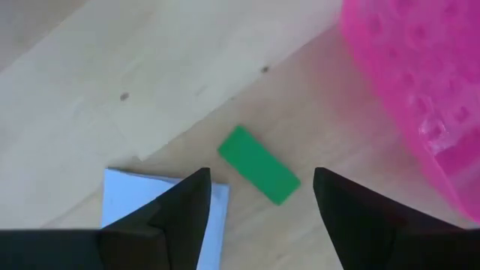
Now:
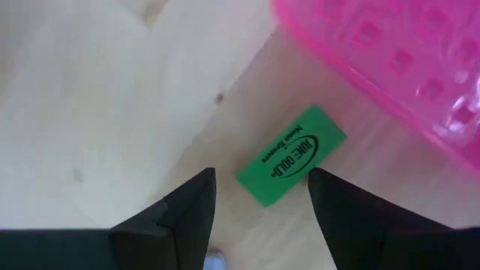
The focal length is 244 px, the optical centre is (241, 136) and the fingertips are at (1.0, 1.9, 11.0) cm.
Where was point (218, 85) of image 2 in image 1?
[266, 60]
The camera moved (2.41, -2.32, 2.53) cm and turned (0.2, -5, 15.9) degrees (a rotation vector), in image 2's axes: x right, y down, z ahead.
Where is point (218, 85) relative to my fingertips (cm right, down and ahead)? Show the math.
Match in image 1: (266, 60)
Lens distortion: small
With the camera's turn undone = (266, 60) rotated by (-0.2, 5, -15.9) degrees = (265, 53)
Disparity in x = 265 - 218 = 47 px
Pixels from centre = 265 - 241 = 24 px
Depth = (focal length × move right - pixels from centre × move ahead) / disparity = (244 × 2.41 - 24 × 2.53) / 47 = (588.04 - 60.72) / 47 = 527.32 / 47 = 11.2 cm
Right of the camera = (x - centre x) × depth / focal length = (218 - 241) × 11.2 / 244 = -1.1 cm
Down from the camera = (y - centre y) × depth / focal length = (85 - 136) × 11.2 / 244 = -2.3 cm
From the fingertips = (right, down, depth) - fingertips = (-1.1, -2.3, 11.2) - (1.0, 1.9, 11.0) = (-2.1, -4.2, 0.2) cm
Would closing now pinch that exact spot? no
